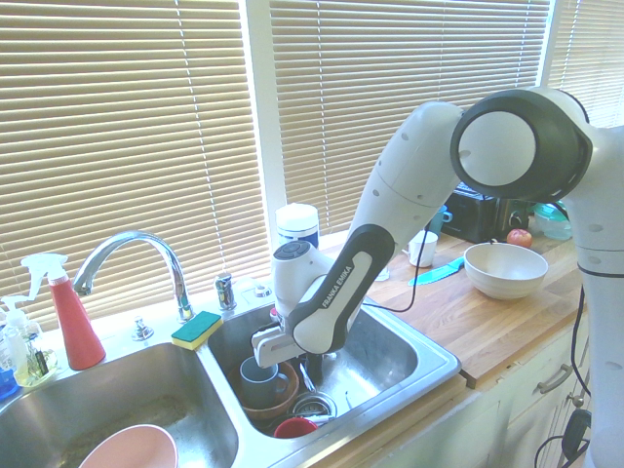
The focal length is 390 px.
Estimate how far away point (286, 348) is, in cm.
77.4
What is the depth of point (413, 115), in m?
0.475
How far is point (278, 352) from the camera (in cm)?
76.9
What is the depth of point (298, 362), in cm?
81.8
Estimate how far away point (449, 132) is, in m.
0.447
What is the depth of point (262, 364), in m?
0.765
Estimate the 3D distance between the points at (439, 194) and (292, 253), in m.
0.280
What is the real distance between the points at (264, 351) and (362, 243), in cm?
35.9
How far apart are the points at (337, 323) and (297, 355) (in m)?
0.273
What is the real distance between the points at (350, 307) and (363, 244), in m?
0.103
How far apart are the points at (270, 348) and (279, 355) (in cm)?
2.8
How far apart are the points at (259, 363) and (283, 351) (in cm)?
5.1
